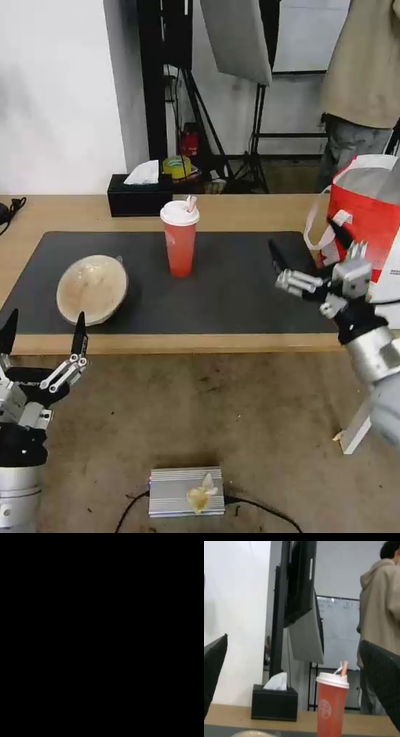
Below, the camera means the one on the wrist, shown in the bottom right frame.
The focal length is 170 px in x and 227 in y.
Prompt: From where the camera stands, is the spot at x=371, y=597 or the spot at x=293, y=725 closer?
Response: the spot at x=293, y=725

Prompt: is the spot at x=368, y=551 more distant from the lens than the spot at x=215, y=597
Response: yes

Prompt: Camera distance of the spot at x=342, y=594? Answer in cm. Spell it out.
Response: three hundred sixteen centimetres

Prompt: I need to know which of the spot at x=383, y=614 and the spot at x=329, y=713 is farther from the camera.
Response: the spot at x=383, y=614

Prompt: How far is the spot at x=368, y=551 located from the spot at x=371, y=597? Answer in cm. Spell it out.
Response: two hundred twenty-one centimetres

